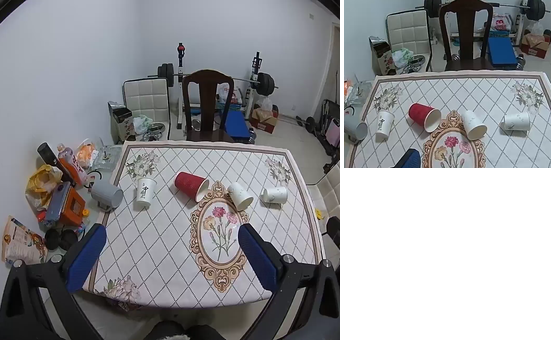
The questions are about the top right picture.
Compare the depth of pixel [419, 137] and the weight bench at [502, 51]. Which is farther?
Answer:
the weight bench at [502, 51]
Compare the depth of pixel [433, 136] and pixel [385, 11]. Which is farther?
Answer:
pixel [385, 11]
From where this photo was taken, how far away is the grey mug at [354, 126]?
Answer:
560 mm
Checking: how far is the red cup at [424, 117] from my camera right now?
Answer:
551 mm
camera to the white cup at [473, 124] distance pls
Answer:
521 mm
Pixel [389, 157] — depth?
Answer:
537 mm
